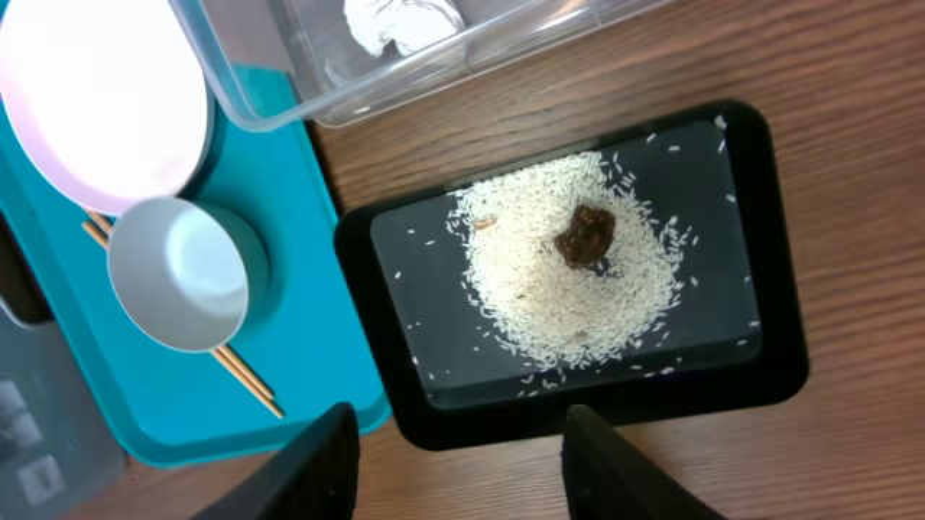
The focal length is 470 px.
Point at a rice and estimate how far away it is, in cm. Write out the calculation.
Pixel: (573, 315)
Edge pixels: (548, 162), (600, 360)
Span in the image = sqrt((600 - 548)^2 + (360 - 162)^2) = 205 px
True span ≈ 14.7 cm
Depth = focal length * true span / span in the image = 470 * 14.7 / 205 = 33.7 cm
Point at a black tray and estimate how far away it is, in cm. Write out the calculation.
Pixel: (737, 366)
Edge pixels: (361, 316), (786, 245)
Span in the image = sqrt((786 - 361)^2 + (316 - 245)^2) = 431 px
True span ≈ 27.6 cm
Depth = focal length * true span / span in the image = 470 * 27.6 / 431 = 30.1 cm
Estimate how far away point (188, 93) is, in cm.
35.0
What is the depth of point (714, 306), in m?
0.314
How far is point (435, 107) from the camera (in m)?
0.323
